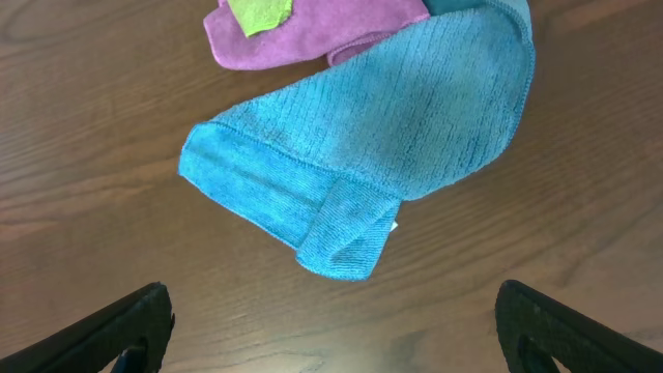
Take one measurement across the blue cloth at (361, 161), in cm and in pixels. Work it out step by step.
Physical size ≈ 24.2 cm
Endpoints: (246, 218), (530, 80)
Size in the image = √((530 − 246)² + (218 − 80)²) = 316 px
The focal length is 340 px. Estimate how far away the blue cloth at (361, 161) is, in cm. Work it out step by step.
Depth = focal length × physical size ÷ size in the image = 340 × 24.2 ÷ 316 = 26.0 cm
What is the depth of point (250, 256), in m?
0.277
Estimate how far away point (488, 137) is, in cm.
24.7
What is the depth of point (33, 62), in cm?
36.6
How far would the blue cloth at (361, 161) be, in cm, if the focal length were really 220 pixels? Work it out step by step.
Depth = focal length × physical size ÷ size in the image = 220 × 24.2 ÷ 316 = 16.8 cm
